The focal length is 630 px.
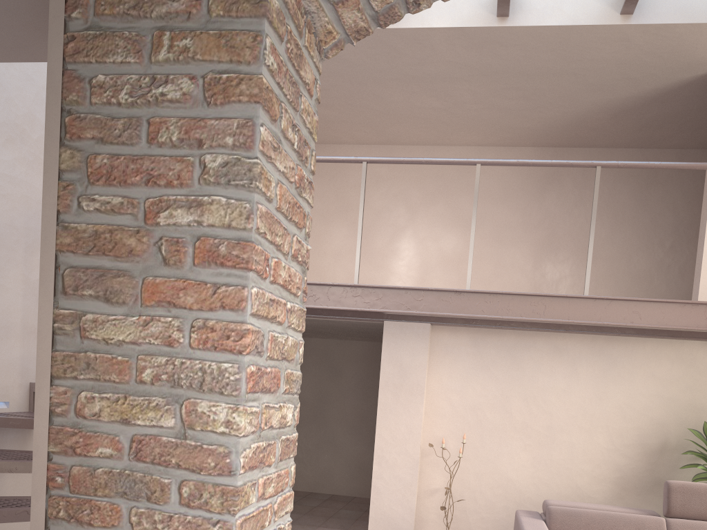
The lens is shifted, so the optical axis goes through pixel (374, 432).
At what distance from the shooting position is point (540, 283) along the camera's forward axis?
709 cm

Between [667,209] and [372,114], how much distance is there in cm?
335

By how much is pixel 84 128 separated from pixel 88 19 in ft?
0.69

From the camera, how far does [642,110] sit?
5943 mm

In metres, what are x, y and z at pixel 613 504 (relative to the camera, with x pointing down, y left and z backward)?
(0.62, -2.04, -5.35)

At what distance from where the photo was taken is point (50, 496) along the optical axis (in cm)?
130

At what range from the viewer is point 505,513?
18.1 feet

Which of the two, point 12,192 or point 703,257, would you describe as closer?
point 12,192

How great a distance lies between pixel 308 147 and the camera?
4.90 feet

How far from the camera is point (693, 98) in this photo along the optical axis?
222 inches

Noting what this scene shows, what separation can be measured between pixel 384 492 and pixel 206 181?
4413 mm

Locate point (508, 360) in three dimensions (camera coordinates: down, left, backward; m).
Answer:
(-0.62, -1.16, -5.42)

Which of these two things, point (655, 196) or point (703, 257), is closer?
point (703, 257)

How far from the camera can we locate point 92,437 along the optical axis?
1274 millimetres

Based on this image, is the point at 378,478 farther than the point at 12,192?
Yes

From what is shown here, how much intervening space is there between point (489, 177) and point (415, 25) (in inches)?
96.8

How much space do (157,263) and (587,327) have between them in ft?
15.3

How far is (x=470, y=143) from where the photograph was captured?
7056 mm

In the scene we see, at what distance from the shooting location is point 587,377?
17.5ft

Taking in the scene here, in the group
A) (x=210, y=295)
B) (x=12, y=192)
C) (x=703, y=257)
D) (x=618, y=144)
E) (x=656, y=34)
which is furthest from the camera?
(x=618, y=144)

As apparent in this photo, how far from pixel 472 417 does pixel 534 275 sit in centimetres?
248

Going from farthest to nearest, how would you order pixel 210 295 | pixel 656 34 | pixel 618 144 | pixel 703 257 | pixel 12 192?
pixel 618 144
pixel 703 257
pixel 656 34
pixel 12 192
pixel 210 295

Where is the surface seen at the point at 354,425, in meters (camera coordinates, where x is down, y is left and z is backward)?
(-0.09, 0.26, -8.14)
